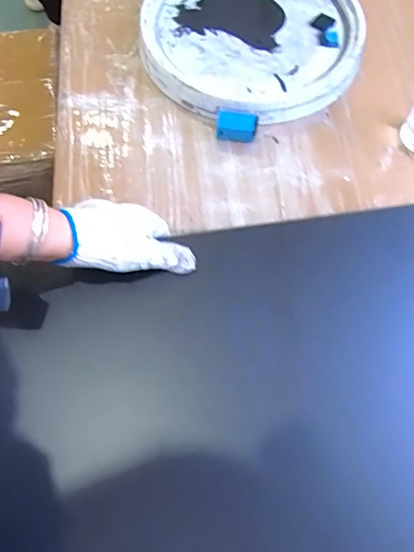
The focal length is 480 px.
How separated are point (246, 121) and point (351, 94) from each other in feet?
0.522

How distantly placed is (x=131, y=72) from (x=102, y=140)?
120 mm

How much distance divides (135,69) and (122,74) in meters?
0.018

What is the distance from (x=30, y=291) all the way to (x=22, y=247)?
0.280 feet

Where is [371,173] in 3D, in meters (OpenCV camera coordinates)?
(0.193, -0.125, 0.569)

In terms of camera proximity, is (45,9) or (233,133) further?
(45,9)

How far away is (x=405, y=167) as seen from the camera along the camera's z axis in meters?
0.574

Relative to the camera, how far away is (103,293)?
19.13 inches

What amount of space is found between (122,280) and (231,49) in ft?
1.124

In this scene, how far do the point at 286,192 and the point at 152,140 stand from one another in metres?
0.175

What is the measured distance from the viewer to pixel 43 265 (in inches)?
18.54

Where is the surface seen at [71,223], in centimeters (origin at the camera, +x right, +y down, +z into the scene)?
(-12.0, -4.7, 41.1)

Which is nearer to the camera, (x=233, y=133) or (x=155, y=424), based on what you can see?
(x=155, y=424)

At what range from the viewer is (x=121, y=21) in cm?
64.5

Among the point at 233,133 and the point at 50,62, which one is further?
the point at 50,62

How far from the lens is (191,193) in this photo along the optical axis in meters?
0.554

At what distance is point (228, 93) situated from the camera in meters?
0.576

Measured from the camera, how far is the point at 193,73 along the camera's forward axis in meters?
0.592

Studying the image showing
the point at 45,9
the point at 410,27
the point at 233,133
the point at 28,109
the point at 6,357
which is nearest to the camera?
the point at 6,357

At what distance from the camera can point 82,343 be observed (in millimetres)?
478

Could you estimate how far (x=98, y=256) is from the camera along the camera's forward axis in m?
0.421

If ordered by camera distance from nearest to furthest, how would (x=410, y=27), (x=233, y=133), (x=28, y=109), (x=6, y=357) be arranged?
(x=6, y=357), (x=233, y=133), (x=410, y=27), (x=28, y=109)

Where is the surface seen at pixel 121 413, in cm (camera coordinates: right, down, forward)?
(-8.3, 12.7, 47.4)
